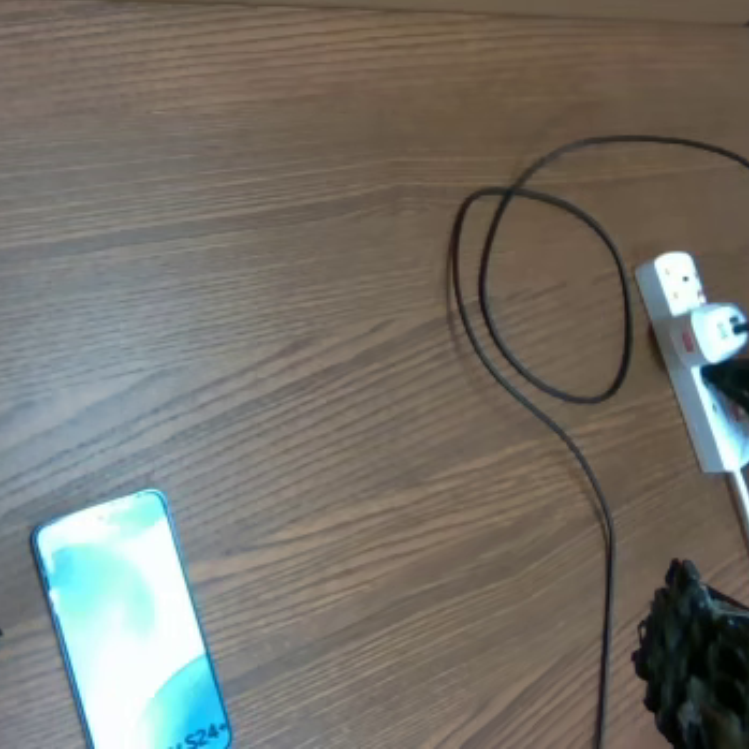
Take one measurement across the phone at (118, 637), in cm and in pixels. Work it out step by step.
Real size ≈ 7.5 cm
Edge pixels: (62, 654), (196, 615)
Size in the image = √((196 - 62)² + (654 - 615)²) = 140 px
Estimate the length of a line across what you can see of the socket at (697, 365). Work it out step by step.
Real size ≈ 20.7 cm
Edge pixels: (659, 255), (733, 468)
Size in the image = √((733 - 659)² + (468 - 255)²) = 225 px
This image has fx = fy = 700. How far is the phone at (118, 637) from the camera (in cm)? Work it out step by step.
Distance from the camera = focal length · real size / size in the image = 700 · 7.5 / 140 = 37.5 cm
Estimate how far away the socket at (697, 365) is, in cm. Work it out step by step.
Distance from the camera = focal length · real size / size in the image = 700 · 20.7 / 225 = 64.4 cm
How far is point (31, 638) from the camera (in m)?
0.38
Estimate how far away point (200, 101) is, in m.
0.49
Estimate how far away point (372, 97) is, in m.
0.56
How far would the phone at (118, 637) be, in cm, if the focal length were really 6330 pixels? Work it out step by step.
Distance from the camera = focal length · real size / size in the image = 6330 · 7.5 / 140 = 339.1 cm
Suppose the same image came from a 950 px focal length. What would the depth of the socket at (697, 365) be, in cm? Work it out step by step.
Distance from the camera = focal length · real size / size in the image = 950 · 20.7 / 225 = 87.4 cm
